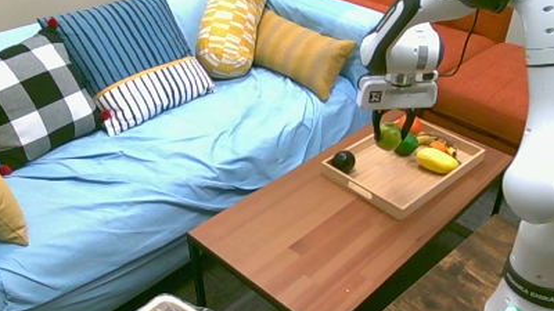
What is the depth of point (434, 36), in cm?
117.4
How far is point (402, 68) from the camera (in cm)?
117.9
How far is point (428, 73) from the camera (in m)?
1.312
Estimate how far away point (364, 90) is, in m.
1.320
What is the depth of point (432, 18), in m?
1.020
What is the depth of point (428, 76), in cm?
131.6
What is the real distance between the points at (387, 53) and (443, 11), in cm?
16.8
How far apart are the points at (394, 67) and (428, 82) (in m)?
0.195
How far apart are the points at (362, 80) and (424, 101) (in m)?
0.173
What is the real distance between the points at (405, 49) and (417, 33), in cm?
4.9
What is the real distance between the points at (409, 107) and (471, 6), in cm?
42.3
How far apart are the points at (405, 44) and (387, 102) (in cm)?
21.5
